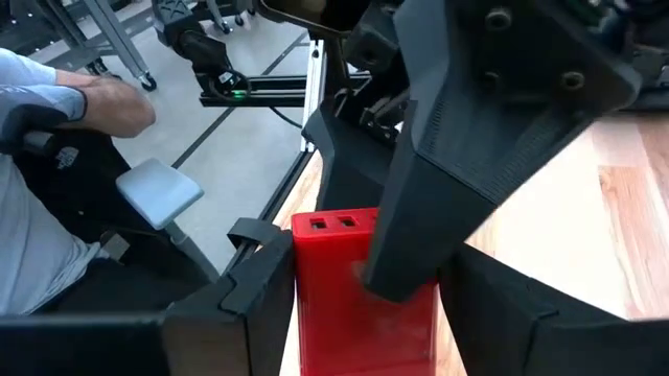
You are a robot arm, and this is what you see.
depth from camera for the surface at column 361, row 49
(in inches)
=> 5.7
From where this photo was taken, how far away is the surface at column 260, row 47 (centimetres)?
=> 320.4
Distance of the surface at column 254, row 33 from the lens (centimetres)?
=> 352.7
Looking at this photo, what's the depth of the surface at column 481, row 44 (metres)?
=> 0.080
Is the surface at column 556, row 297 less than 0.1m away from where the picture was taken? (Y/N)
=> Y
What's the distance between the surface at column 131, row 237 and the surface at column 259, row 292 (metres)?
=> 0.918
